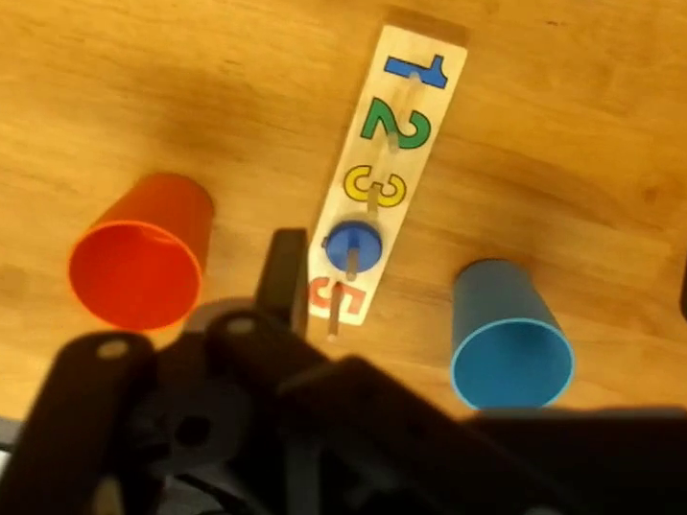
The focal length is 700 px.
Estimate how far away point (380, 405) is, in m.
0.087
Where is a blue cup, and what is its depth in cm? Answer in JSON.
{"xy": [511, 353], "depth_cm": 48.7}
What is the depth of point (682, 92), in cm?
44.7
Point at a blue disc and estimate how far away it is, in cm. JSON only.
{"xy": [354, 233], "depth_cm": 46.8}
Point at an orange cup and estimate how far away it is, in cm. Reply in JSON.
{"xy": [140, 250], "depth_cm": 47.7}
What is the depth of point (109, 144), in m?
0.462
